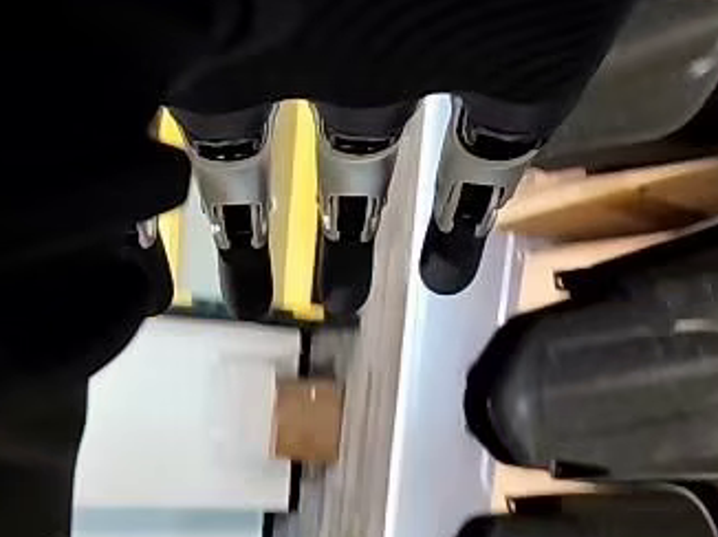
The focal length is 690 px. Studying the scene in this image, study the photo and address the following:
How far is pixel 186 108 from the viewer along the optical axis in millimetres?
100

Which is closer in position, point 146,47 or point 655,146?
point 146,47

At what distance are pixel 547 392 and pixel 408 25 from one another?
0.43 metres

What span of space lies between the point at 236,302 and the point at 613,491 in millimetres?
321

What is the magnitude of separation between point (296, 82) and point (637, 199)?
0.36m

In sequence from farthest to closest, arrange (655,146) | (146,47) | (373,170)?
(655,146)
(373,170)
(146,47)

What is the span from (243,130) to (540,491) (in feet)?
1.41

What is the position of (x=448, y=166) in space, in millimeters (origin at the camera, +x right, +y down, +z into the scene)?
(17, -19, 141)

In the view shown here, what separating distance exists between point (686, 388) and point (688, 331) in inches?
1.21

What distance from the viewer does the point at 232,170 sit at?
13.8 cm

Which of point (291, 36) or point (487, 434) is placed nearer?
point (291, 36)

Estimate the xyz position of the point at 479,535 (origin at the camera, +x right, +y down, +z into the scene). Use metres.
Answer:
(0.095, 0.207, 0.518)

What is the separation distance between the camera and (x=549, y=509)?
46.1 centimetres

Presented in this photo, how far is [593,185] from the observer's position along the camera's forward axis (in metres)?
0.42

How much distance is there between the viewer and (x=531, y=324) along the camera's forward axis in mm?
497

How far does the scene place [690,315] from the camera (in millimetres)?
383

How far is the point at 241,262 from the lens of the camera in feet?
0.57

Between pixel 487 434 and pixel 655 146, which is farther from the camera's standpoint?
pixel 487 434

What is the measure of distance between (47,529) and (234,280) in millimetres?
117

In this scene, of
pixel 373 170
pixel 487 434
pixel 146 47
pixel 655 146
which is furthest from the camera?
pixel 487 434

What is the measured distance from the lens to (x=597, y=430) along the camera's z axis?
42.7cm

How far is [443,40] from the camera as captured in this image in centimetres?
8.4

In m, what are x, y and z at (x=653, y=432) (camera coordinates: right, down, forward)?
(0.165, 0.093, 0.391)
